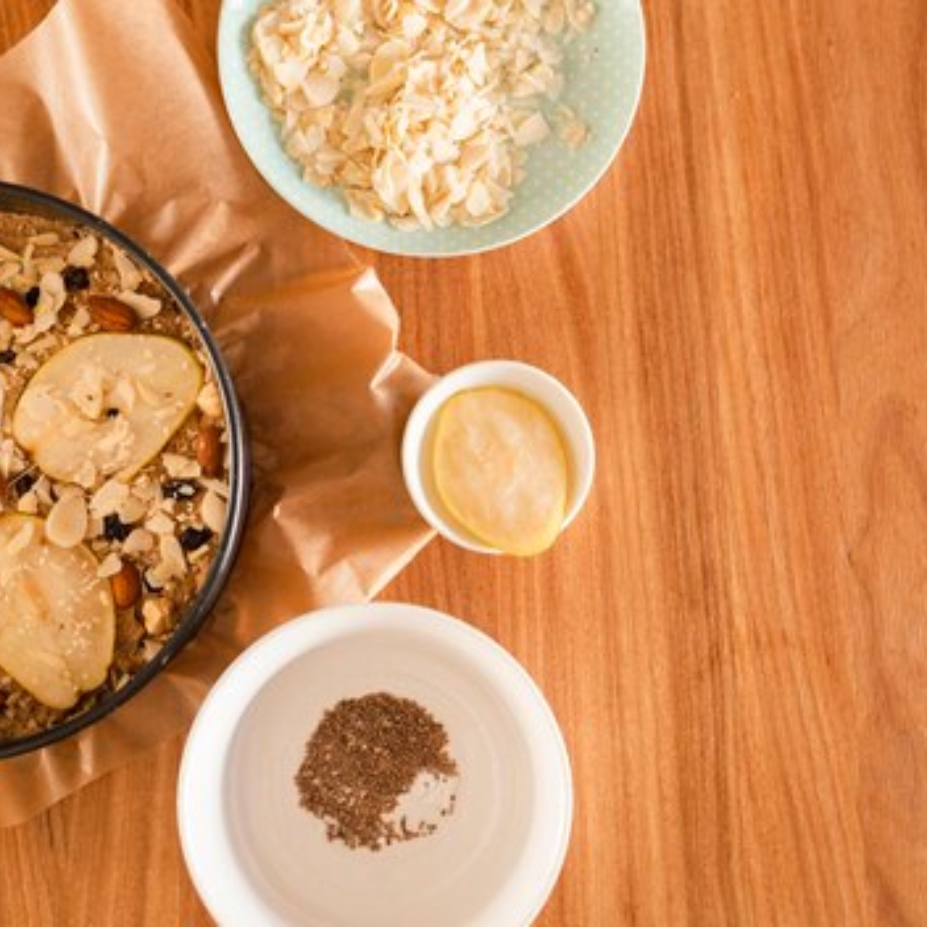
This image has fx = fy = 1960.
I'd like the distance from the camera to the pear slice at x=38, y=609.
Answer:
78.1 cm
How far off is the ground spice in bowl at x=377, y=770 from the lemon slice in cup at x=501, y=470?
Answer:
13.0 cm
is the spot at pixel x=678, y=551 further away than 100 cm from cam
(Y/N)
Answer:
N
Looking at this photo, what's the depth of the ground spice in bowl at x=377, y=770?
Answer:
78.3 cm
From where this photo was taken, how far away is the white shallow bowl at x=522, y=385?
Answer:
79.3 cm
distance camera the lemon slice in cup at x=501, y=470
Answer:
78.3 cm
